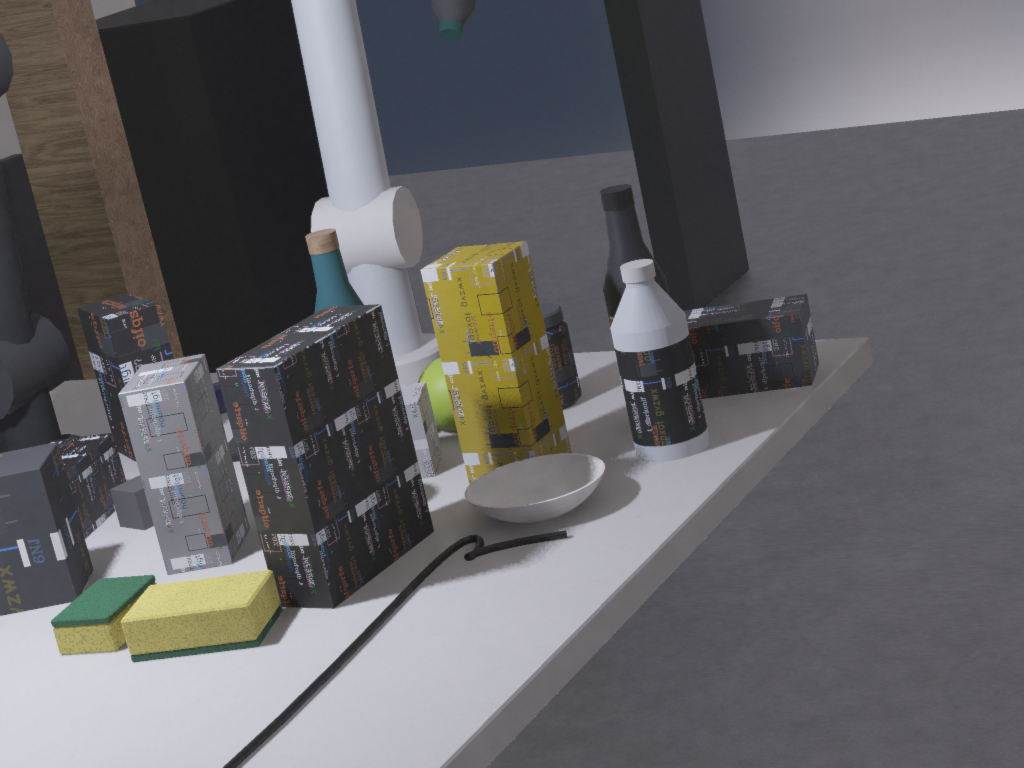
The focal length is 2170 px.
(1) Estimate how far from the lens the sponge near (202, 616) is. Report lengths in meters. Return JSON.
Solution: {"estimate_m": 1.7}
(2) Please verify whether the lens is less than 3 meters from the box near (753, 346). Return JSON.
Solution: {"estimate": true}
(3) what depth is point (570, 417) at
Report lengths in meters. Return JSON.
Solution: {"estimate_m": 2.1}
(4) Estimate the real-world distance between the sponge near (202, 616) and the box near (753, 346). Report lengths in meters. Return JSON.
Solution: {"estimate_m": 0.6}
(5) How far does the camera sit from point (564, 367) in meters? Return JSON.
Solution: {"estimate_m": 2.2}
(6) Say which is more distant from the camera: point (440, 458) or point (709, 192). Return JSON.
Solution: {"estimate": "point (709, 192)"}
